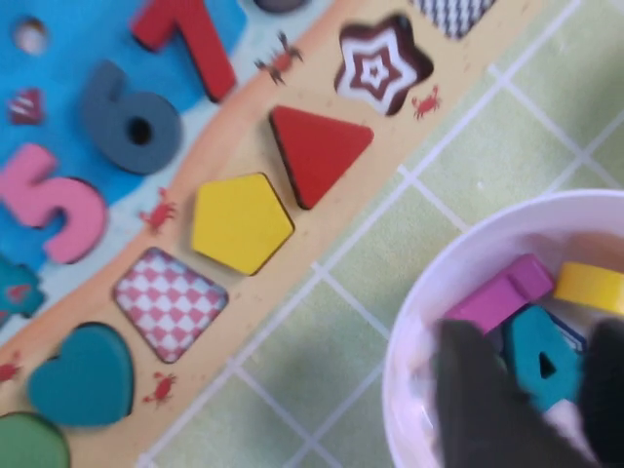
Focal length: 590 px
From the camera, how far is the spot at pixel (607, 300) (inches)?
~7.4in.
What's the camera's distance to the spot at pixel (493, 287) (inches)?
~8.0in.
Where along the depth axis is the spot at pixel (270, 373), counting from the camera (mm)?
~222mm.
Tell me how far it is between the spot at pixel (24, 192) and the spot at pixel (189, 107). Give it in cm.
~6.6cm.
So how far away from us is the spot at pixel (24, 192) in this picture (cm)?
~21.3cm.
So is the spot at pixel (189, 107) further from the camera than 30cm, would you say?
No.
